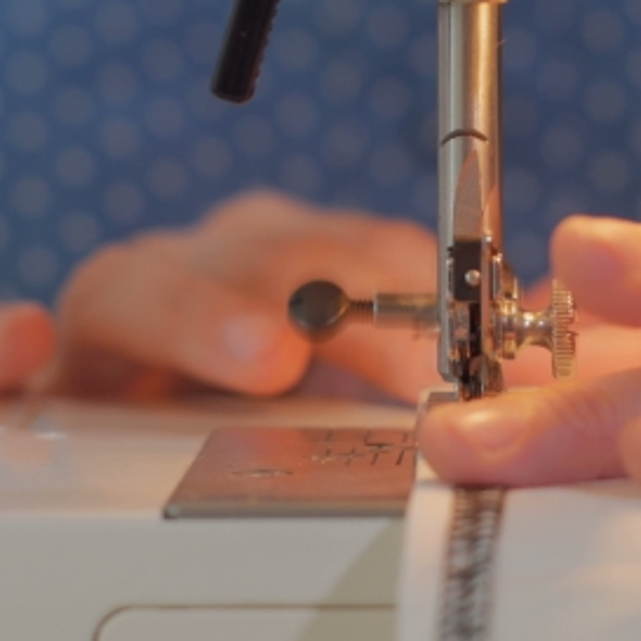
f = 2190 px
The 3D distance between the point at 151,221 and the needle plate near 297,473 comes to 6 inches.
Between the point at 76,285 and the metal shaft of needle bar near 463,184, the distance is 7 inches.
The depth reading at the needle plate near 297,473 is 13 inches.
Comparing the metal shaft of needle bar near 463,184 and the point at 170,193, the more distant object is the point at 170,193.
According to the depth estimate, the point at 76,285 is 19 inches from the camera.
